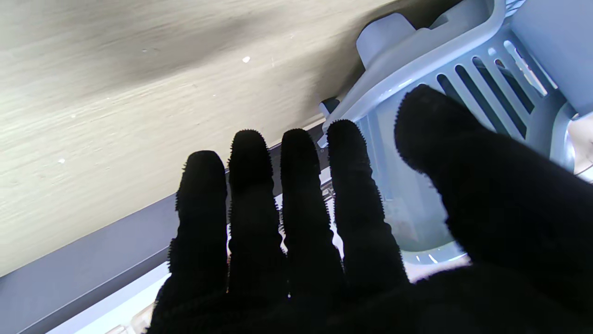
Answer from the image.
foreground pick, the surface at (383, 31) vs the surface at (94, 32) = The surface at (94, 32)
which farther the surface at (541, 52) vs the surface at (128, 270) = The surface at (128, 270)
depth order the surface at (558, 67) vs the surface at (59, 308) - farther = The surface at (59, 308)
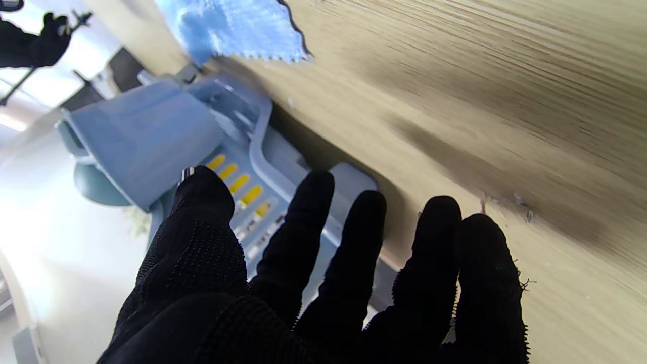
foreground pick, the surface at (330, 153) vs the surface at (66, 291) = The surface at (330, 153)
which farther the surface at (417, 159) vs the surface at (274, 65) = The surface at (274, 65)
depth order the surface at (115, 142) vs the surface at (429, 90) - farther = The surface at (115, 142)
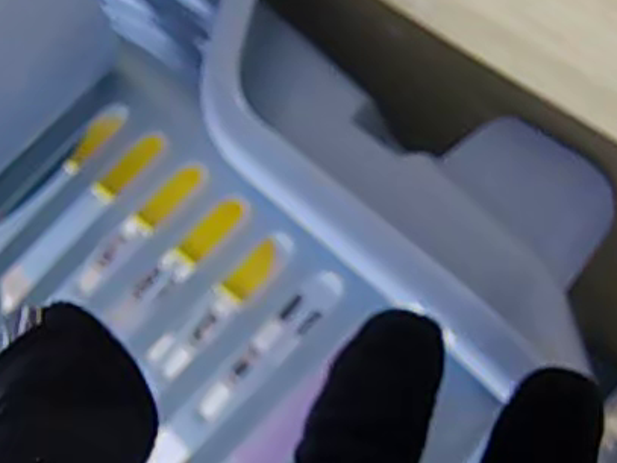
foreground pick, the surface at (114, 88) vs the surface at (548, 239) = The surface at (548, 239)
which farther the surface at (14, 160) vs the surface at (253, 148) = The surface at (14, 160)
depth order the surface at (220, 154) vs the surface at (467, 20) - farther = The surface at (220, 154)
